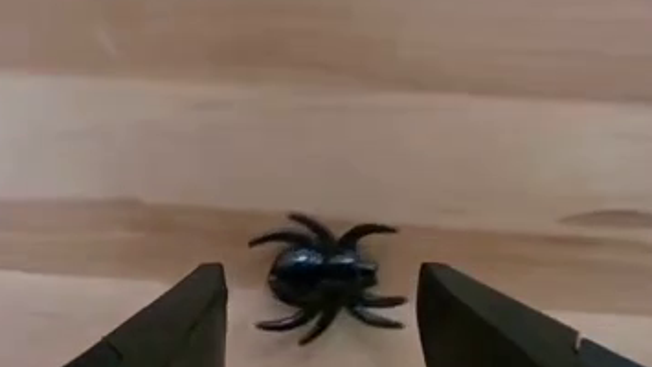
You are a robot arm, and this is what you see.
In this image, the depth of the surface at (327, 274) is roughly 5 in.
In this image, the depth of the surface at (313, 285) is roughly 5 in.
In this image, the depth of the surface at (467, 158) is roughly 5 in.
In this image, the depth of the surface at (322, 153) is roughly 5 in.
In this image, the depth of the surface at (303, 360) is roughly 5 in.
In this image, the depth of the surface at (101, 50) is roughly 5 in.
